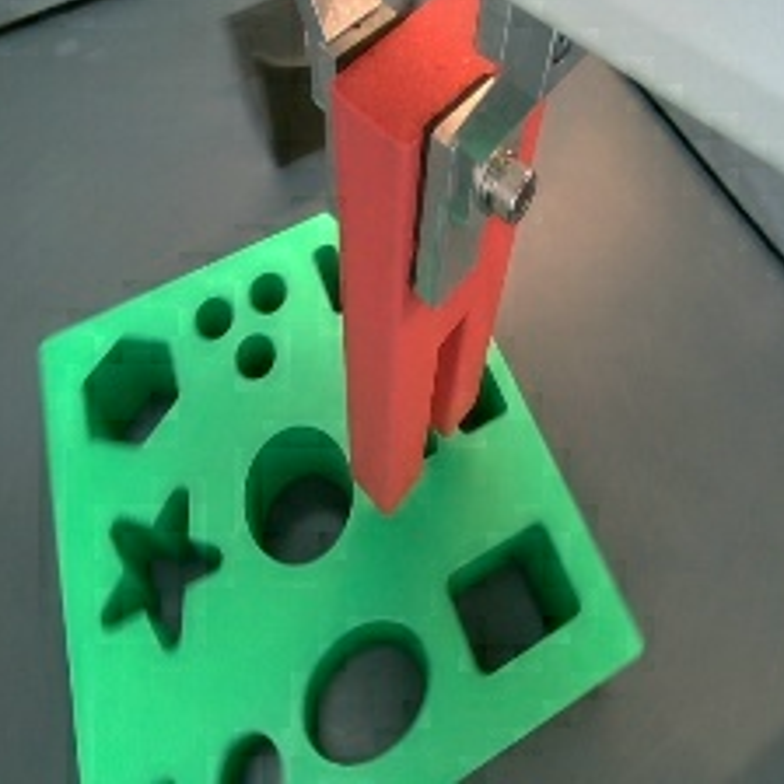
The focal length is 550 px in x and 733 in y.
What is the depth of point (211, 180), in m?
0.41
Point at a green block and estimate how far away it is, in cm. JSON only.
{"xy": [190, 414], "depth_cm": 28.1}
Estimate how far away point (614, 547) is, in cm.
29.7
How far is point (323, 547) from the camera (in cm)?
29.9
